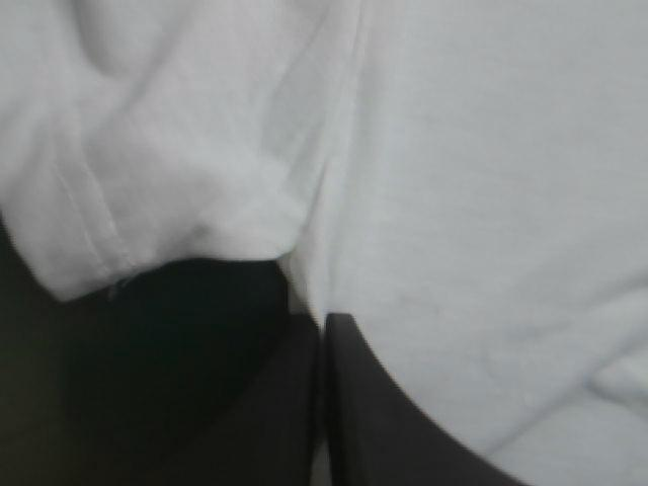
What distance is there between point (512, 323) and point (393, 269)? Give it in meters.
~0.038 meters
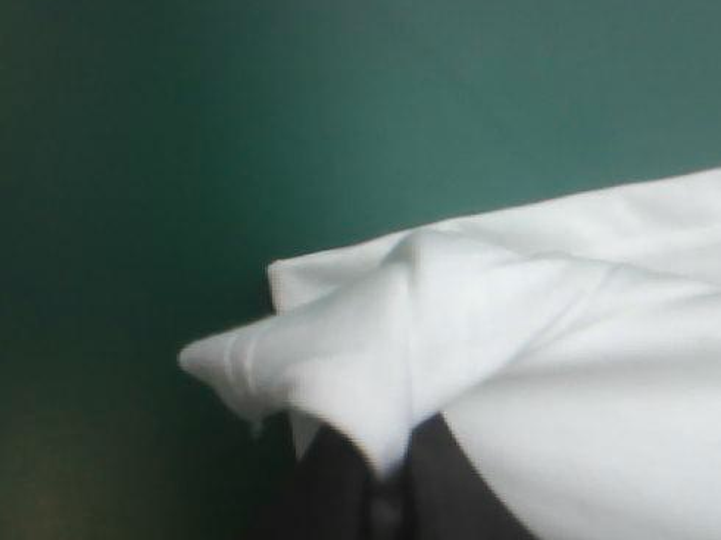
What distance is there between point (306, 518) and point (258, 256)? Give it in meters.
~0.108 meters
